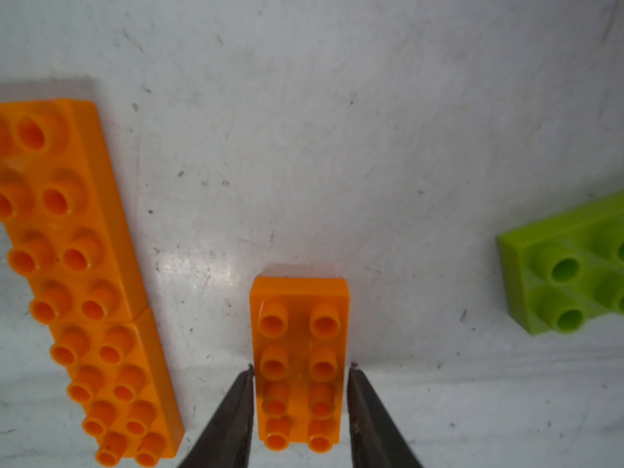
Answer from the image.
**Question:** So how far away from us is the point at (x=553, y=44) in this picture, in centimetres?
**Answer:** 7.3 cm

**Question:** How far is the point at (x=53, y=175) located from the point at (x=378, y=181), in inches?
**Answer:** 3.7 in

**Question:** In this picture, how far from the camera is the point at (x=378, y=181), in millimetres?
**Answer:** 84 mm

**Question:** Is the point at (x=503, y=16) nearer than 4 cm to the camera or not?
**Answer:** no

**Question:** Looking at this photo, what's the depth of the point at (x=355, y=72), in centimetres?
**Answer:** 7.5 cm

